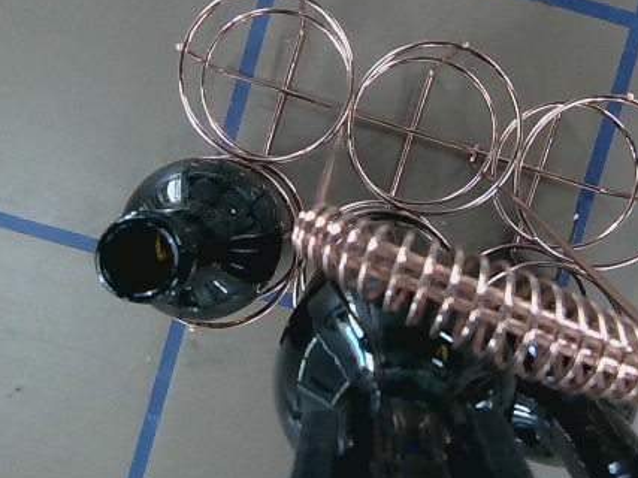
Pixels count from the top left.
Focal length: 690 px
**Question:** The coiled handle seen at (x=498, y=302) is how far from the camera?
**Answer:** It's about 0.135 m away.

**Question:** Is the spot at (x=420, y=450) or the wine basket seen at (x=420, y=126) the nearer one?
**Answer:** The spot at (x=420, y=450) is closer.

**Question:** Compute the depth of the spot at (x=120, y=269) in camera coordinates.
**Answer:** Maybe 0.209 m.

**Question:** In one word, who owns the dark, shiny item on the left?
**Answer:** Unknown

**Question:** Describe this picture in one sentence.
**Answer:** A copper-coloured wire rack with a coiled handle holds glossy black bottle-like vessels on a grey surface marked with blue lines.

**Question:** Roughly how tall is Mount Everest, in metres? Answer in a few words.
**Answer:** About 8,849 metres

**Question:** So how far away from us is the spot at (x=459, y=451) in this picture?
**Answer:** Approximately 0.137 m.

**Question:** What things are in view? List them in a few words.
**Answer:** Wire rack, black bottle-like vessels, grey surface with blue lines

